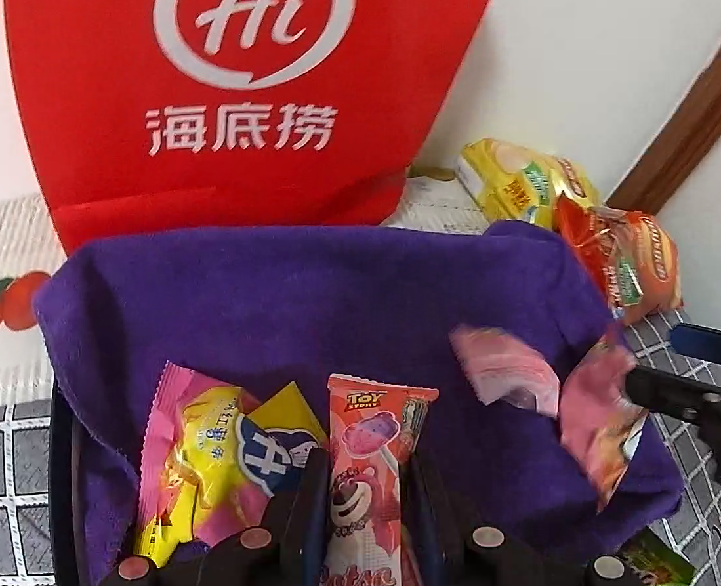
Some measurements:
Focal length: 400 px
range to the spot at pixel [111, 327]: 7 in
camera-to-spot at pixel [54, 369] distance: 5 in
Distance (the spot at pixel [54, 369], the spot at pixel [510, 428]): 9 in
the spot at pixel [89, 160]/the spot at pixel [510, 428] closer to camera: the spot at pixel [89, 160]
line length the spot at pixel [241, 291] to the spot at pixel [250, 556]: 7 in
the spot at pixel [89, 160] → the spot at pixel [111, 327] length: 3 in
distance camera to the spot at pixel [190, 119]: 7 in
